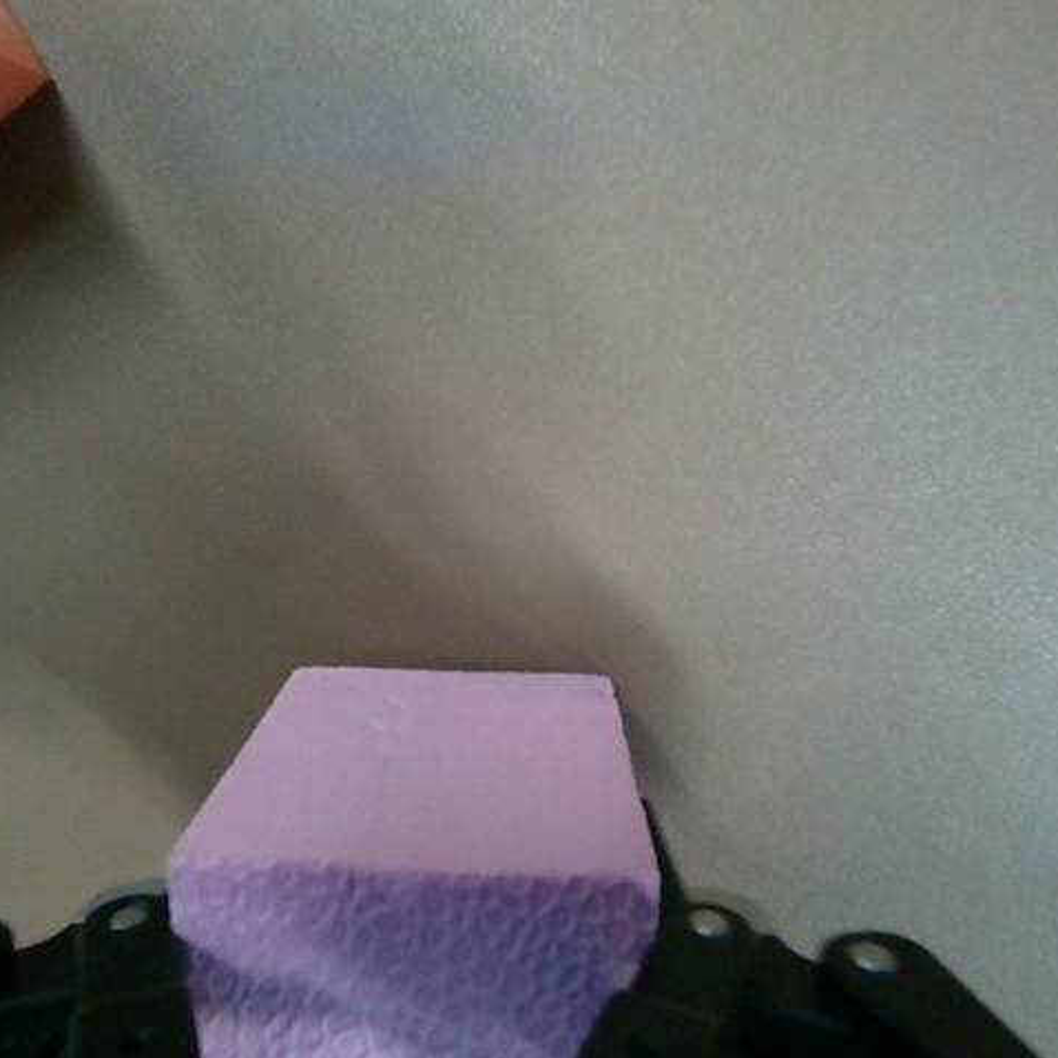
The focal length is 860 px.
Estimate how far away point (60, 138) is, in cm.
15.0
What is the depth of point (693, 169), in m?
0.14
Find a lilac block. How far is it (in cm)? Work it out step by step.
Position in the image: (412, 879)
Edges: (169, 865), (654, 865)
Size in pixels = 654 - 169 = 485 px
Actual size ≈ 6.0 cm
Distance from the camera = focal length * actual size / size in pixels = 860 * 6.0 / 485 = 10.6 cm
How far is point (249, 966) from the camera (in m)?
0.11
